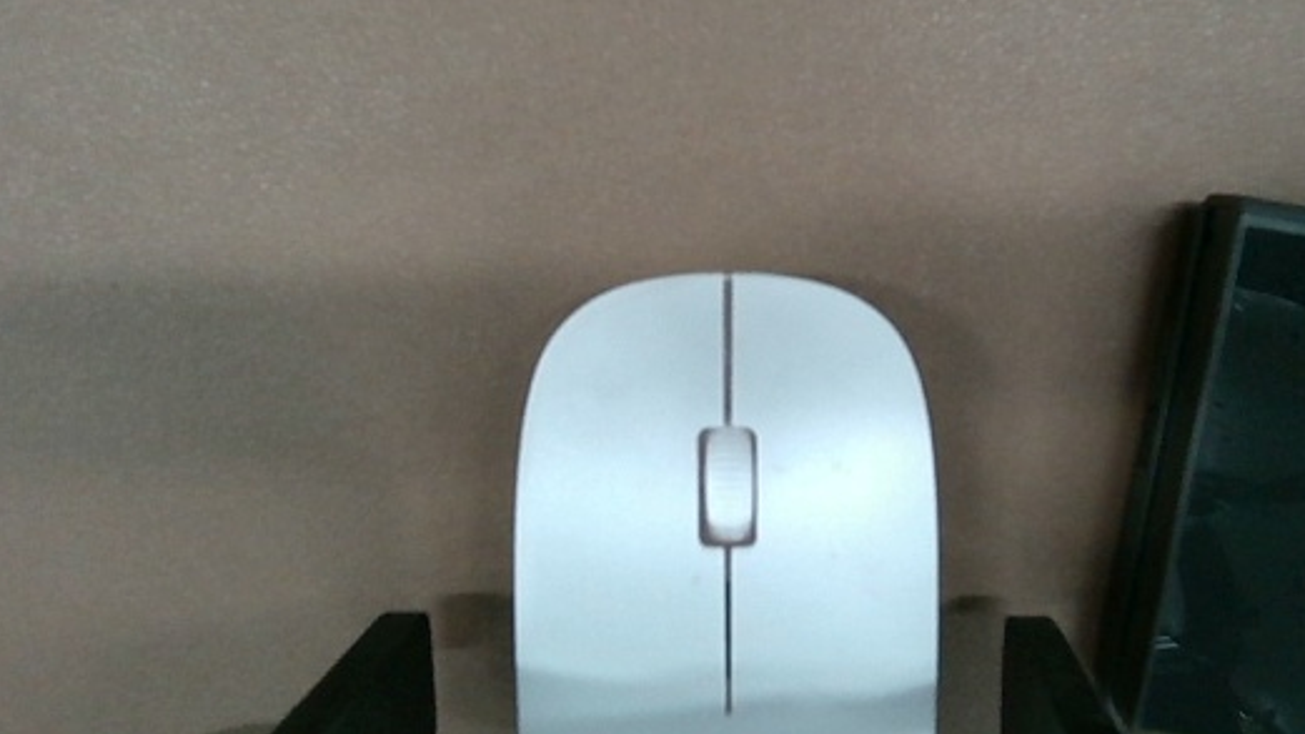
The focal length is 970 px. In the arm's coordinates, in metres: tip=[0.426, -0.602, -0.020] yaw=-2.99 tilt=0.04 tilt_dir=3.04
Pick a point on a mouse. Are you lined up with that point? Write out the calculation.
Mouse: pixel (725, 597)
Where the gripper would land: (718, 673)
Gap right in the picture ≈ 0.002 m
Gap up in the picture ≈ 0.029 m
Picture right, in the arm's axes = (cos(yaw), sin(yaw)) = (cos(-2.99), sin(-2.99)) = (-0.989, -0.151)
Picture up, in the arm's axes = (-sin(yaw), cos(yaw)) = (0.151, -0.989)
Move = gap right × picture right + gap up × picture up = 0.002 × (-0.989, -0.151) + 0.029 × (0.151, -0.989) = (0.002, -0.029) m
Goal = tip + move = (0.426, -0.602) + (0.002, -0.029) = (0.428, -0.631) m
Length of the move = √(0.002² + (-0.029)²) = 0.029 m
Lined up (within 0.02 m)? 0.029 ≥ 0.02, so no
